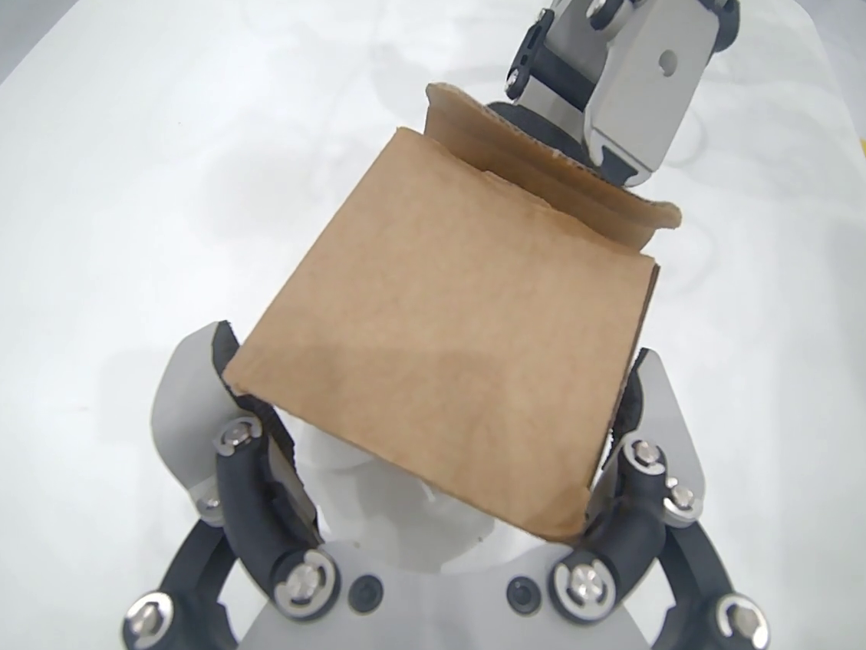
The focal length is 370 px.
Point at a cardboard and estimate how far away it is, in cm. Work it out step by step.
Pixel: (459, 325)
Opposite edges: (325, 229), (625, 374)
Apparent size = sqrt((625 - 325)^2 + (374 - 229)^2) = 333 px
True size ≈ 8.0 cm
Distance from the camera = focal length * true size / apparent size = 370 * 8.0 / 333 = 8.9 cm
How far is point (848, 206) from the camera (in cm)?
25.6
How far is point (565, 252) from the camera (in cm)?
9.3
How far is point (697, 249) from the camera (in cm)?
21.1
